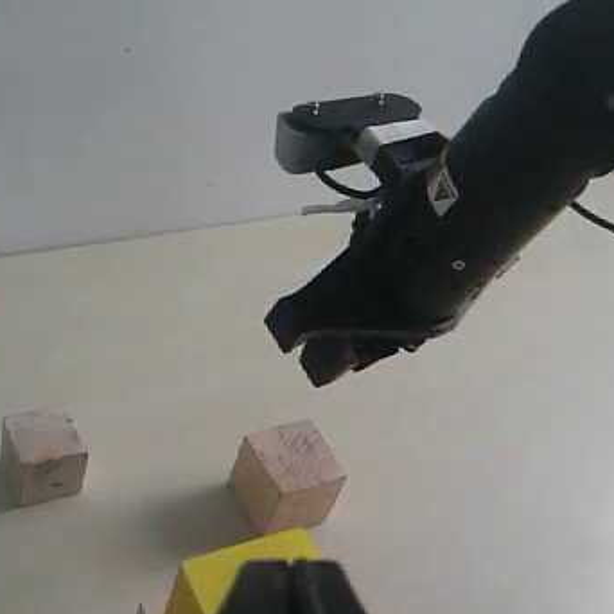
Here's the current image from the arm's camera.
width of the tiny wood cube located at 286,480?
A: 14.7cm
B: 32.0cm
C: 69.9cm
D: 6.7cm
D

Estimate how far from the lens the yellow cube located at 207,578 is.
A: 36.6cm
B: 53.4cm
A

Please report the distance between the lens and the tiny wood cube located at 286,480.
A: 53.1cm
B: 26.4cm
A

